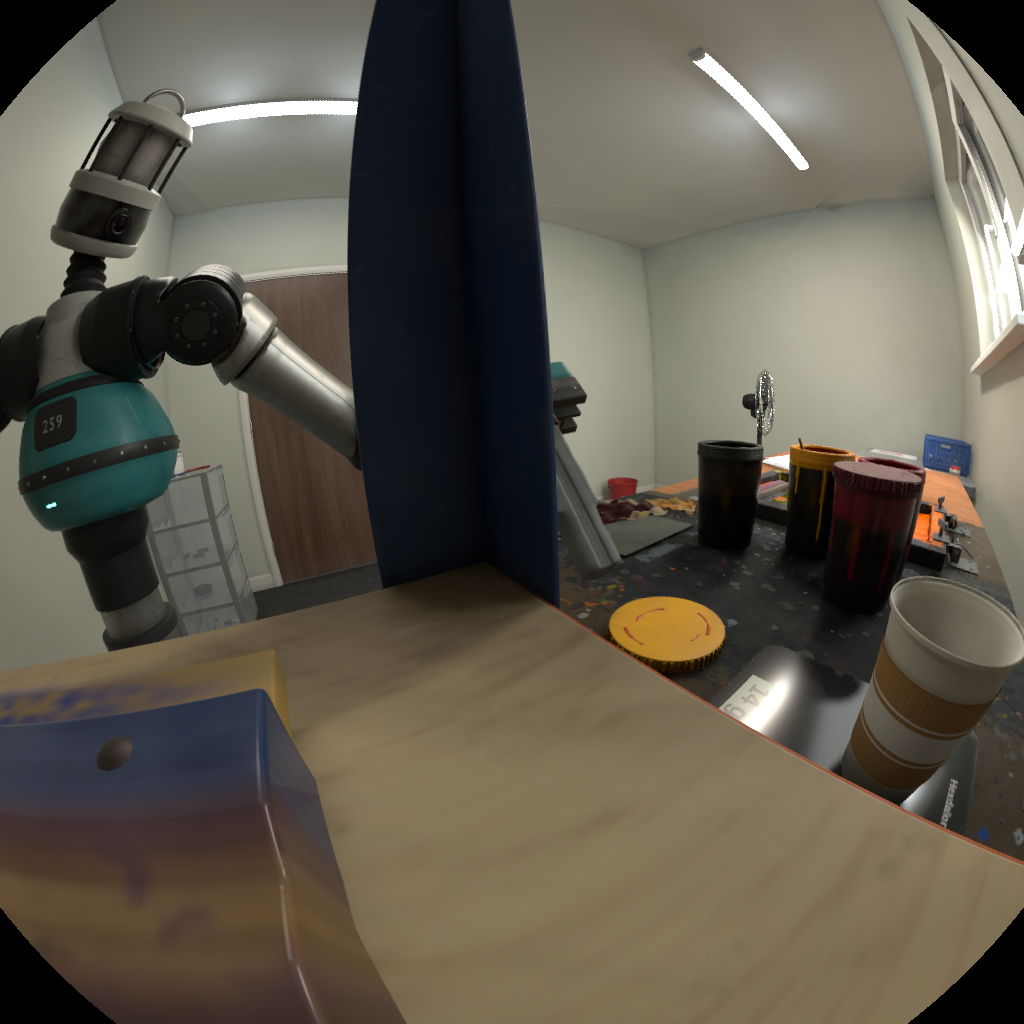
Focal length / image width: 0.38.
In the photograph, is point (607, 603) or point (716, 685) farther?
point (607, 603)

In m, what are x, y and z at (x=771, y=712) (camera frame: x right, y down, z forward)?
(0.177, 0.137, 0.200)

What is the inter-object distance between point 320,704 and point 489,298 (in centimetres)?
10.3

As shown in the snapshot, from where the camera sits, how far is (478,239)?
0.09m

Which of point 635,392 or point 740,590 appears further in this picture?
point 635,392

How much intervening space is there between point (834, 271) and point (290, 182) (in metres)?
3.74

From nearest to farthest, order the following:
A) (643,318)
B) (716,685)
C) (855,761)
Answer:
(855,761) < (716,685) < (643,318)

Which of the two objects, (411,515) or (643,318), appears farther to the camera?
(643,318)

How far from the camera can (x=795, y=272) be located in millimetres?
2044

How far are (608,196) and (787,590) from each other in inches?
120.39

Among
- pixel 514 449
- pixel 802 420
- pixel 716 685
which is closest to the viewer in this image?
pixel 514 449

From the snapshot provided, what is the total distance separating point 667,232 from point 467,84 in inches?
152.15

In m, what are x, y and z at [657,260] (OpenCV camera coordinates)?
(1.445, -2.497, 3.128)

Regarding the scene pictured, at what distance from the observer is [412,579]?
11.4cm

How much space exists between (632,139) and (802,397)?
7.200 feet

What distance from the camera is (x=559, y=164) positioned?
176.7cm

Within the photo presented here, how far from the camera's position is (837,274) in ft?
5.76

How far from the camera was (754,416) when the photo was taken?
6.623 feet

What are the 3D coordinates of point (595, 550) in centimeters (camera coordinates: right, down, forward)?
(4.4, 2.0, 20.3)

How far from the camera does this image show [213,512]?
142.6cm

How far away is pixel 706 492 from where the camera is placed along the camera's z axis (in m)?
0.51

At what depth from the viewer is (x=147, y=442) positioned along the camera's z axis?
0.908ft

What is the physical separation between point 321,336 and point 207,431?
93.4cm
